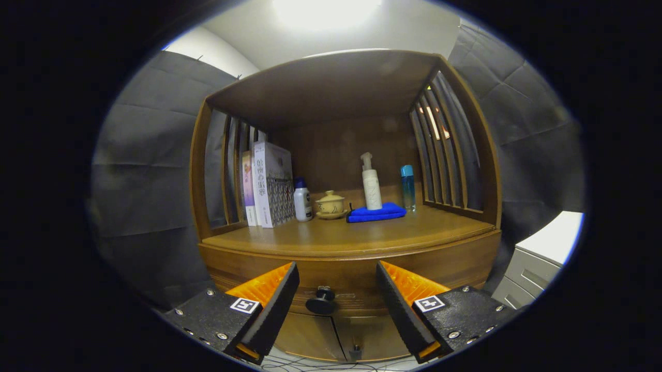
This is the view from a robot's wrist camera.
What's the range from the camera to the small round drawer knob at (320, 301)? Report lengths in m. 0.166
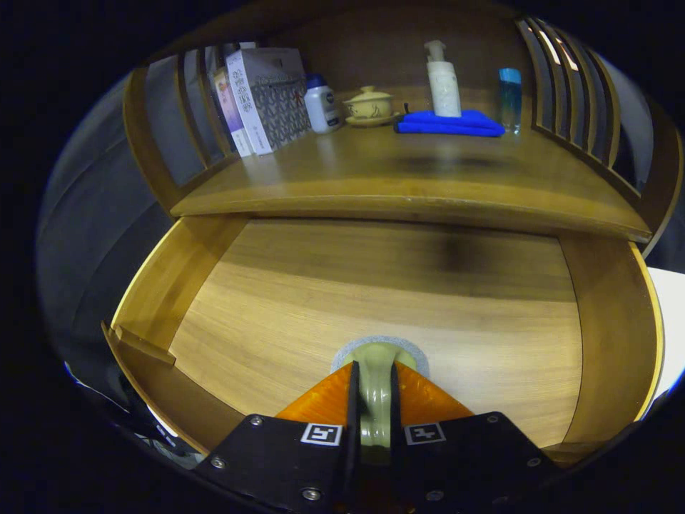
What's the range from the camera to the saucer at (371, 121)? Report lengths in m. 0.298
